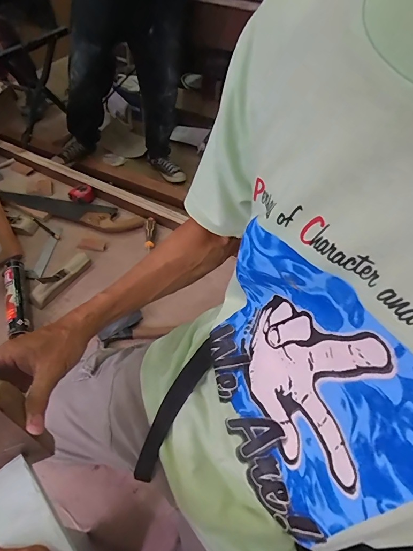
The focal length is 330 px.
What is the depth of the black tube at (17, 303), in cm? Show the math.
Opposite edges: (12, 258), (20, 334)
Real size ~ 18.8 cm
Apparent size = sqrt((20 - 12)**2 + (334 - 258)**2) = 76 px
Distance = focal length * real size / apparent size = 330 * 18.8 / 76 = 81.6 cm
